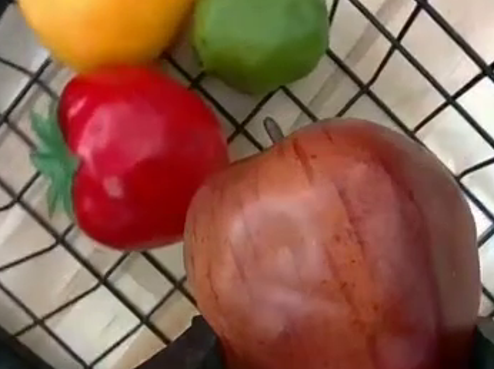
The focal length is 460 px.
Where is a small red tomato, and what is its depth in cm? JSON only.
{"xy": [133, 144], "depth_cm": 15.1}
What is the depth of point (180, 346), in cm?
8.7
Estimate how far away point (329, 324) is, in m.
0.085
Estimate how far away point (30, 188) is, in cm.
22.6
